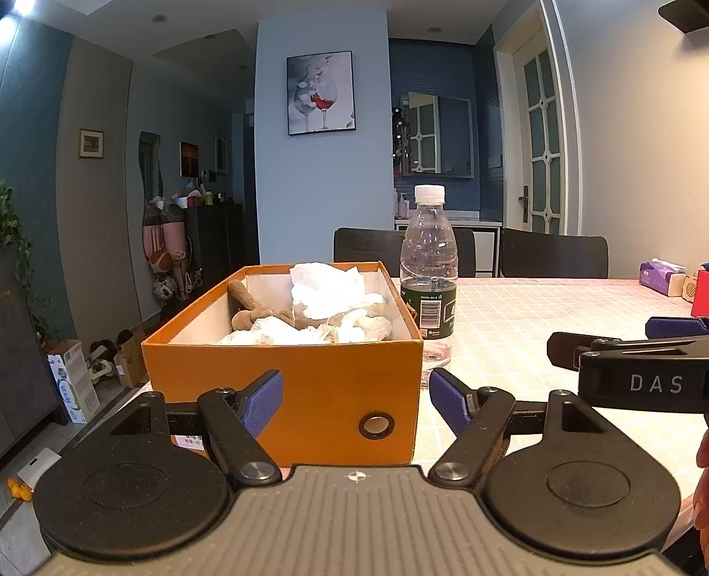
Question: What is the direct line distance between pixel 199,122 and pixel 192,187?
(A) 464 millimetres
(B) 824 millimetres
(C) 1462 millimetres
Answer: (B) 824 millimetres

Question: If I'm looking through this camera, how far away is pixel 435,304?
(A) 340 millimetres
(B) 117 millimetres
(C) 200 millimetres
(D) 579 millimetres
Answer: (A) 340 millimetres

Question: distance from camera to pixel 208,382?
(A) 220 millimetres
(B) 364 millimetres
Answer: (A) 220 millimetres

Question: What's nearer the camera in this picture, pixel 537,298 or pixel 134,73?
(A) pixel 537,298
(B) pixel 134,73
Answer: (A) pixel 537,298

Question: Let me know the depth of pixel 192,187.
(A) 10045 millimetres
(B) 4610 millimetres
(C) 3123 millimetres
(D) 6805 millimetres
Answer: (C) 3123 millimetres

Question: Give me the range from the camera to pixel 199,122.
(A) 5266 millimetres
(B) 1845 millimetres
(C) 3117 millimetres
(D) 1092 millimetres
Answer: (C) 3117 millimetres

